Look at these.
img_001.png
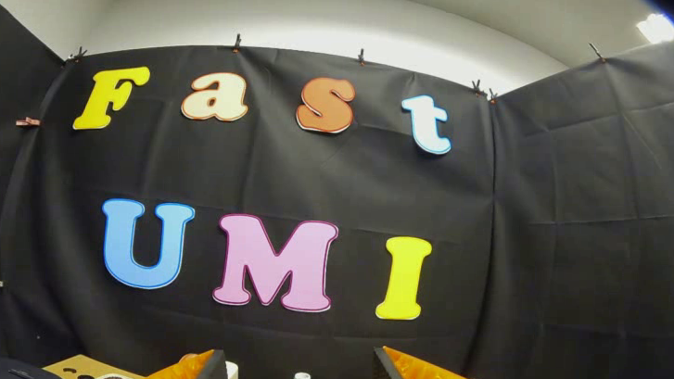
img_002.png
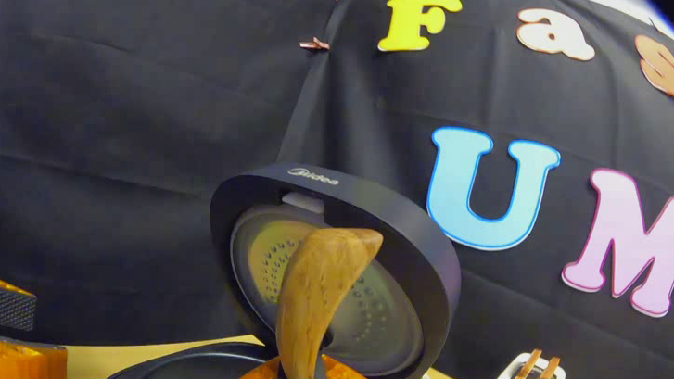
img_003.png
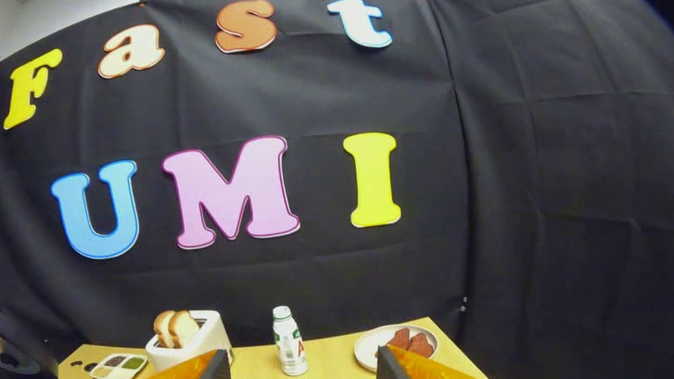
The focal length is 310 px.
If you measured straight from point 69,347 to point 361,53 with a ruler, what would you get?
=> Straight line: 157.3 cm.
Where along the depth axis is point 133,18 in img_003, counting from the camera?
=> 72.4 cm, roughly.
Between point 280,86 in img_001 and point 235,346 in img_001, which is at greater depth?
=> That's point 280,86 in img_001.
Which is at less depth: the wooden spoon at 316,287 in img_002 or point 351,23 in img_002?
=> That would be the wooden spoon at 316,287 in img_002.
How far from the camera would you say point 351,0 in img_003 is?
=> Roughly 93.2 cm.
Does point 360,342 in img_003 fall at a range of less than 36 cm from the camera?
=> no
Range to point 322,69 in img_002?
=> Roughly 103.2 cm from the viewpoint.
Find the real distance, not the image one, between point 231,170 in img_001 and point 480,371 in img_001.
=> Best guess: 120.7 cm.
